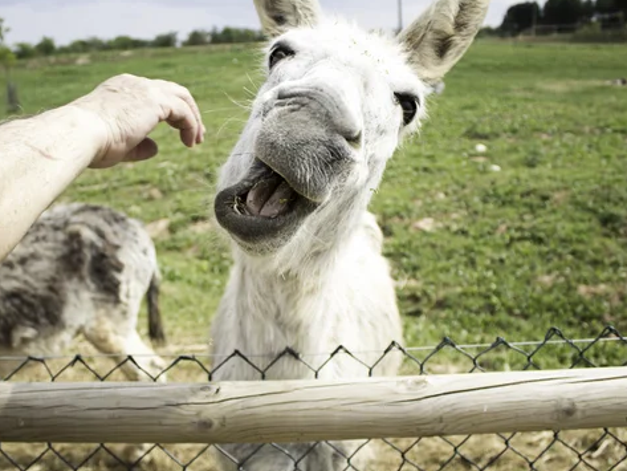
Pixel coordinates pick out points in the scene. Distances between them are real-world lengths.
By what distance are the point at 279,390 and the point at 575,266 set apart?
245 inches

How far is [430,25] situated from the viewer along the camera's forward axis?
112 inches

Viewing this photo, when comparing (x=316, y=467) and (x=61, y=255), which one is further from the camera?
(x=61, y=255)

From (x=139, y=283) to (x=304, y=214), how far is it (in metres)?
3.25

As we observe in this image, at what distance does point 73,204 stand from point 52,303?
1044 millimetres

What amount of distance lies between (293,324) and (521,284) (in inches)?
189

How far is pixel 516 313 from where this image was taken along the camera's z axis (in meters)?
6.10

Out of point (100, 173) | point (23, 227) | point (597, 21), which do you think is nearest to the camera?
point (23, 227)

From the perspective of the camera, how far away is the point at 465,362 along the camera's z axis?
5.22 meters

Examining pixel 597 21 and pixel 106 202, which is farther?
pixel 597 21

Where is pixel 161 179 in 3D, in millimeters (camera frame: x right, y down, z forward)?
(-3191, -1164, 11683)

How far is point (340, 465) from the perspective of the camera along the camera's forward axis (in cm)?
290

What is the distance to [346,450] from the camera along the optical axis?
2.89 metres

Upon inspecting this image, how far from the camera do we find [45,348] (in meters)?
4.31

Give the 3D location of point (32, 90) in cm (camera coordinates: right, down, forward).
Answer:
(-1442, -742, 2842)

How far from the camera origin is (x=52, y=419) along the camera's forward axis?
1.55 metres

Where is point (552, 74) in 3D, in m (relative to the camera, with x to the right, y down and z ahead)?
(10.98, -7.39, 26.81)

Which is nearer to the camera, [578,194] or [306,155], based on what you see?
[306,155]

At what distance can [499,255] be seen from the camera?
7.37m

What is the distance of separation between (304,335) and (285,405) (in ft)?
3.09

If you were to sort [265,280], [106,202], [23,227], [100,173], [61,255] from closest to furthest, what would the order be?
[23,227]
[265,280]
[61,255]
[106,202]
[100,173]

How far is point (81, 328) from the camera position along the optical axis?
4.47m

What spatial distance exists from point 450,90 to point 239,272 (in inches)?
856
